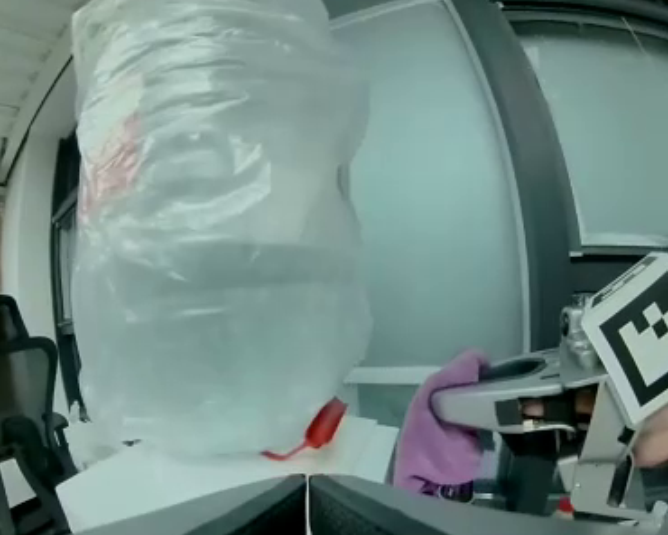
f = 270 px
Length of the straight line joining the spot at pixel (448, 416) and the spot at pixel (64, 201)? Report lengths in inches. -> It's about 90.7in.
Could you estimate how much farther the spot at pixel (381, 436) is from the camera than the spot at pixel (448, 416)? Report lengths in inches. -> 3.2in.
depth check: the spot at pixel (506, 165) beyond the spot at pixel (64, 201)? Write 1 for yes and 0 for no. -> 0
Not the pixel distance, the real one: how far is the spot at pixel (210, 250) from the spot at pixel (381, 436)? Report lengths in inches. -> approx 10.1in
